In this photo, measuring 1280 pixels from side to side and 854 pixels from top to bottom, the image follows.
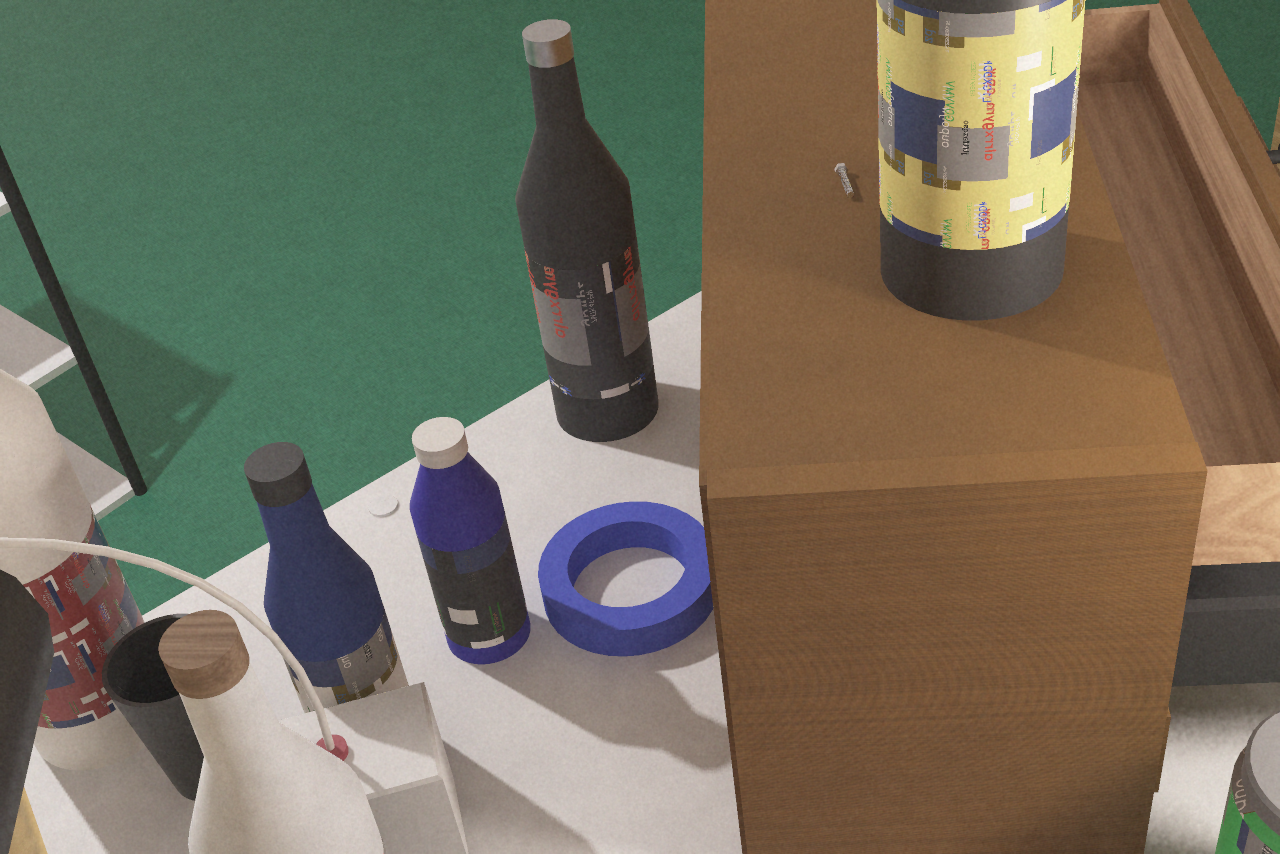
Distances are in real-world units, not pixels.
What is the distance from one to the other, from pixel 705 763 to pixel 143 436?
179.8 centimetres

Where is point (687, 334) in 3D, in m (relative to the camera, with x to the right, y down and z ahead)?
(0.037, -0.071, 1.202)

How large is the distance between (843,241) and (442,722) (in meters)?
0.379

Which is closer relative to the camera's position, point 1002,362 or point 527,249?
point 1002,362

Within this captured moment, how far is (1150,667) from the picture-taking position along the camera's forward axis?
0.716 m

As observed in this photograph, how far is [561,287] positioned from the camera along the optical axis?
103.2 cm

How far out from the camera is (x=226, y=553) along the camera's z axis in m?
2.246

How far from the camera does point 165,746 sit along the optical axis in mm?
867

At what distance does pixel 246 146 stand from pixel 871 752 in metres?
2.678

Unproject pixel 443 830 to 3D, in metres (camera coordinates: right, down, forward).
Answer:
(-0.103, 0.212, 0.820)

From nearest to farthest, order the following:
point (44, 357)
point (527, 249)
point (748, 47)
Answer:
point (748, 47) → point (527, 249) → point (44, 357)

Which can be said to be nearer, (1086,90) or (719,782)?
(719,782)

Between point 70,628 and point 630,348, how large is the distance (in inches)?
16.06

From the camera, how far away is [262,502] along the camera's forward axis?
77.6 cm

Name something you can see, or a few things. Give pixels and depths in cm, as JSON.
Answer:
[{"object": "bolt", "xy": [843, 175], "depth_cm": 83.1}]

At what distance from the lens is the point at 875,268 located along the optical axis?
771mm

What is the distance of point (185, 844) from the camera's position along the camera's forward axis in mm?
888

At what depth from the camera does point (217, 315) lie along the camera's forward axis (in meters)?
2.716
